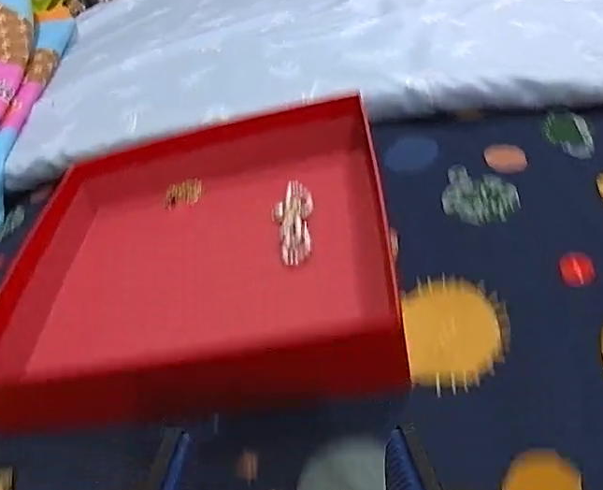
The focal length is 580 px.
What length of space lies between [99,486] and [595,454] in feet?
0.768

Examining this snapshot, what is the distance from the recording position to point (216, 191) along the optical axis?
450mm

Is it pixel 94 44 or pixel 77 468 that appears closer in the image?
pixel 77 468

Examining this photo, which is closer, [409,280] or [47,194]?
[409,280]

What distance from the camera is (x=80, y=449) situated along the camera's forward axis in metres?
0.278

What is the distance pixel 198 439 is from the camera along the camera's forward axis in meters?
0.267

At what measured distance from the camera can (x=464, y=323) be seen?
0.286 metres

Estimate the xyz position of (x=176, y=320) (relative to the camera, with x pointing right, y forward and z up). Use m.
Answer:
(-0.076, 0.343, -0.045)

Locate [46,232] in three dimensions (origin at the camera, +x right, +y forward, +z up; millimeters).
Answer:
(-185, 393, 12)

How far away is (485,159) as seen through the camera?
0.402 meters

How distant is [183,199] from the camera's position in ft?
1.476

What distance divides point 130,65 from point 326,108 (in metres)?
0.333

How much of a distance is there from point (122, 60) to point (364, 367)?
0.582m

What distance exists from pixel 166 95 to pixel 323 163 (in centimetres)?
20.1

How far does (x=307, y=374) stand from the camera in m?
0.251

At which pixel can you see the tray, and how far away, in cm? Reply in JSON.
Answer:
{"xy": [193, 395], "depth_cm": 26.2}

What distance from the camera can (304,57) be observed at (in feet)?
1.776

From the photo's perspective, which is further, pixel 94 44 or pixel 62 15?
pixel 62 15
